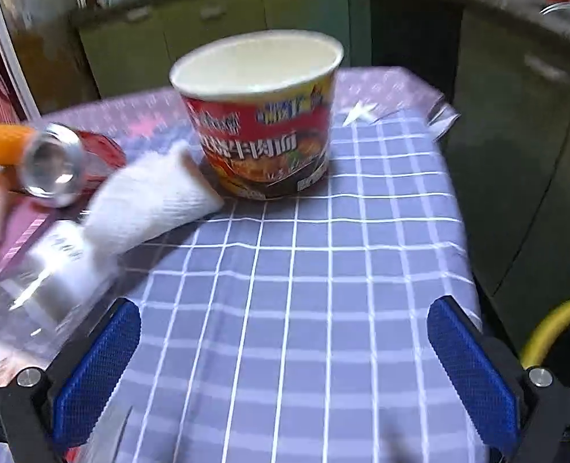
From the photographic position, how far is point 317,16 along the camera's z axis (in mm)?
1371

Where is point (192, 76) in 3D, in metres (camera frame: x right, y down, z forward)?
(-0.067, -0.112, 0.232)

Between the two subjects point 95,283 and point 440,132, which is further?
point 440,132

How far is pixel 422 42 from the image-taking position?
3.002 feet

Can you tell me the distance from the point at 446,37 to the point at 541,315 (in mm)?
750

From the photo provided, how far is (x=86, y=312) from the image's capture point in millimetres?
199

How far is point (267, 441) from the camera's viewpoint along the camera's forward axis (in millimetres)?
158

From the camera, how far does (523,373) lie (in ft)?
0.22

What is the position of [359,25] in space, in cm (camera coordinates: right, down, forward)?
(33.6, -90.1, 134.6)

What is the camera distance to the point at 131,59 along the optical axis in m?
1.38

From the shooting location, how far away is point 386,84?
0.36 metres

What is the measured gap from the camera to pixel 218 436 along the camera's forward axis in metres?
0.16

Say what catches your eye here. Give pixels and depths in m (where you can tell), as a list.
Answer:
- crumpled white tissue [151, 200]: 0.226 m
- tipped drink can [58, 167]: 0.209 m
- clear plastic bottle [53, 269]
- red instant-noodle cup [258, 114]: 0.198 m
- blue checked tablecloth [294, 286]: 0.222 m

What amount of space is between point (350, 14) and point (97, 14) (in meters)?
1.16

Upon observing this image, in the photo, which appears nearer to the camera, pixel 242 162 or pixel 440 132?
pixel 242 162

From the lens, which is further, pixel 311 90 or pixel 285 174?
pixel 285 174

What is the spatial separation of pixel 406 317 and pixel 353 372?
46 mm

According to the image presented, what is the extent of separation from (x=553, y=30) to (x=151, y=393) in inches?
29.62
